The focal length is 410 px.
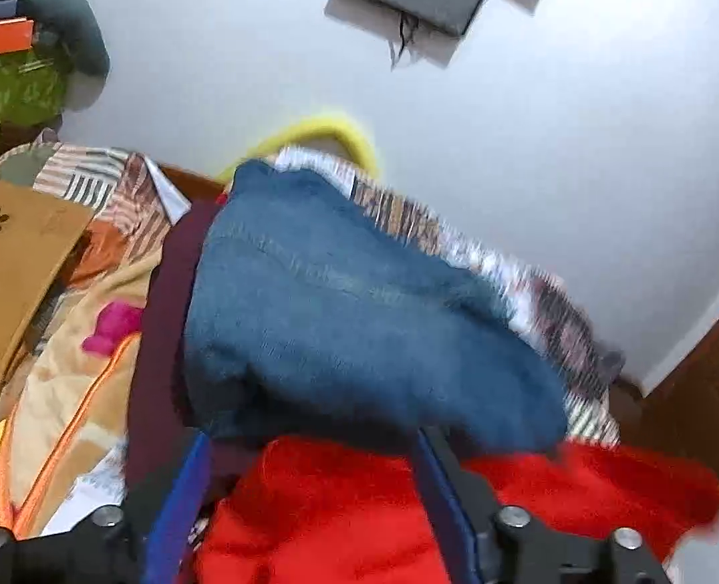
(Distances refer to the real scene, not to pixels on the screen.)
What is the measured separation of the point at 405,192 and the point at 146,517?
1406mm

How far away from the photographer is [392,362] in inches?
8.13

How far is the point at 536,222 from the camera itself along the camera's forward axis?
144.2cm

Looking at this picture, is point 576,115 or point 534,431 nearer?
point 534,431

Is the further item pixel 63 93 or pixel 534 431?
pixel 63 93

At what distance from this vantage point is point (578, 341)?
740 mm

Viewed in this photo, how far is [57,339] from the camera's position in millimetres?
351

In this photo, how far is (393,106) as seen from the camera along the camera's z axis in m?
1.219

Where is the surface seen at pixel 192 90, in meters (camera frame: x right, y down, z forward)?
(-0.526, -0.685, 1.164)

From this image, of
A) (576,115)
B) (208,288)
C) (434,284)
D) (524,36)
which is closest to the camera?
(208,288)

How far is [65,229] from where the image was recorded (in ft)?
1.645

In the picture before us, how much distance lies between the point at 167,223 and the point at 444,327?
25.97 inches

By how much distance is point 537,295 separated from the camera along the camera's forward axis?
2.352 feet

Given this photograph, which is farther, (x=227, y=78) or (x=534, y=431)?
(x=227, y=78)

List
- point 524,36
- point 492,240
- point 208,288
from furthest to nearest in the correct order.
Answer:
point 492,240
point 524,36
point 208,288

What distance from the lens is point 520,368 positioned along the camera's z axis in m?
0.251

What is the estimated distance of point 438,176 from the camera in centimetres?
135.9

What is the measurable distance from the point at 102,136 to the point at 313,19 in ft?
2.827

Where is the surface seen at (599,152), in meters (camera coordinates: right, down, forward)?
(0.885, -0.523, 1.254)

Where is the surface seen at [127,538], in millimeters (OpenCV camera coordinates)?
(-44, 47, 59)

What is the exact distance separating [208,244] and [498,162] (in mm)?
1294

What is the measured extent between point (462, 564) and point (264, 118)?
4.496 ft

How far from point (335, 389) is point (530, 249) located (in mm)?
1505
